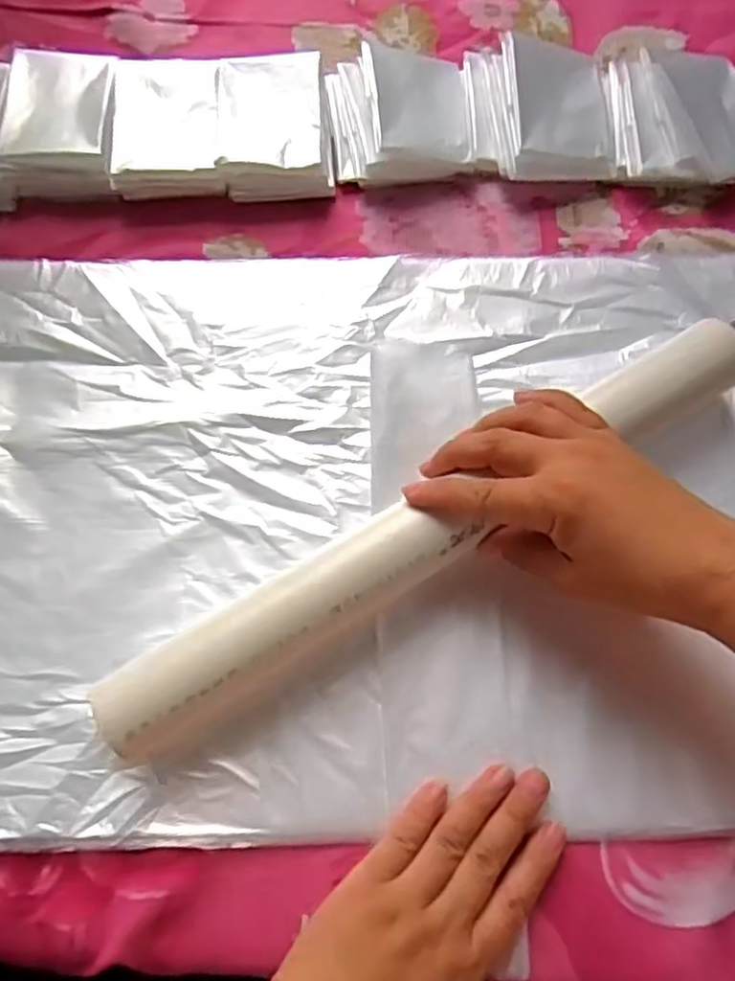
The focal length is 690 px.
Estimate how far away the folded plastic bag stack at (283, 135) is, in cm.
43.1
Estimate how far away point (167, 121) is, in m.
0.411
